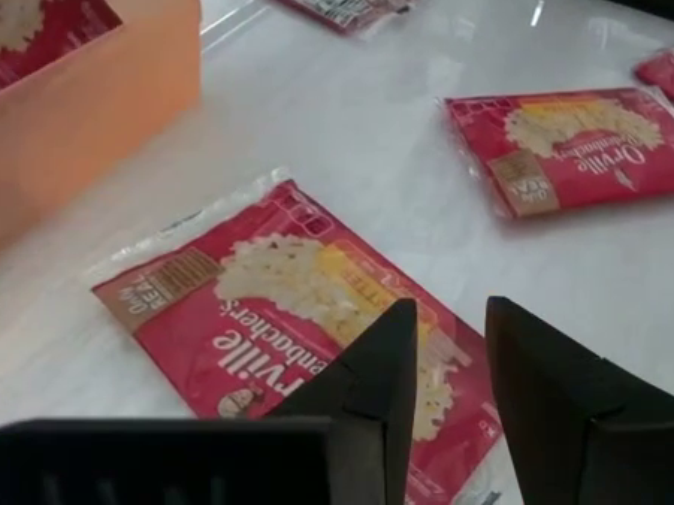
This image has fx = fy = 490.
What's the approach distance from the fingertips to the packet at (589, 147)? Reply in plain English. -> Along the tool axis, the packet at (589, 147) sits beyond the tool tip by 20.9 centimeters.
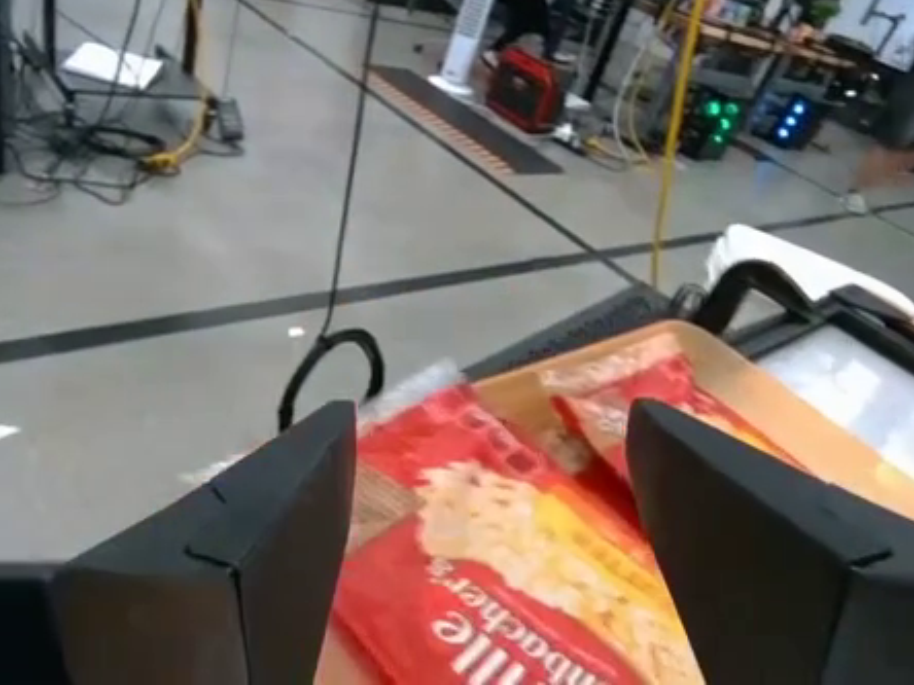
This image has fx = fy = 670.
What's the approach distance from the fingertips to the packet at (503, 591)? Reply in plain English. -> Along the tool axis, the packet at (503, 591) sits beyond the tool tip by 3.8 centimeters.
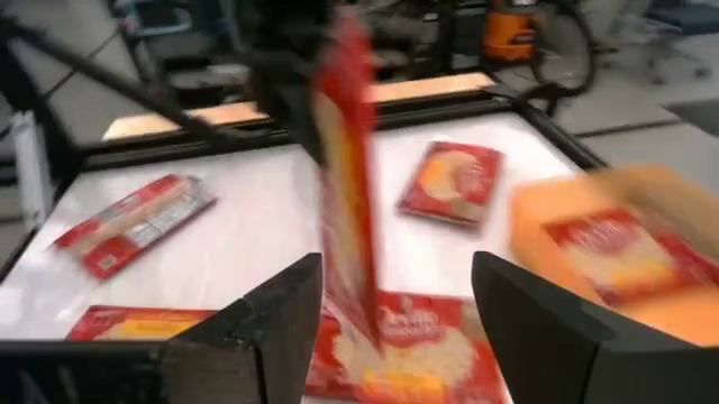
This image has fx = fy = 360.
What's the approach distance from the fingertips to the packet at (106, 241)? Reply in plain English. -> Along the tool axis, the packet at (106, 241) sits beyond the tool tip by 26.8 centimeters.
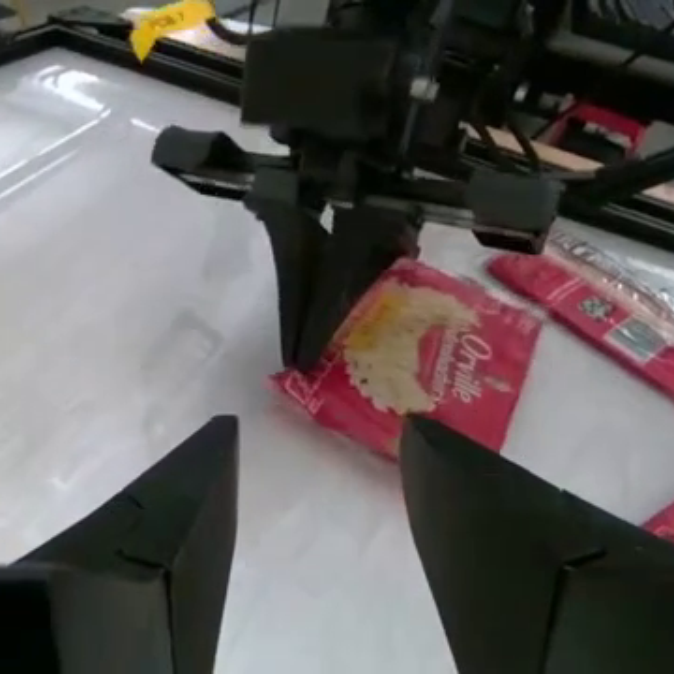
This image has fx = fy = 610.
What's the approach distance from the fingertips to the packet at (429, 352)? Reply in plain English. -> Along the tool axis, the packet at (429, 352) sits beyond the tool tip by 19.8 centimeters.
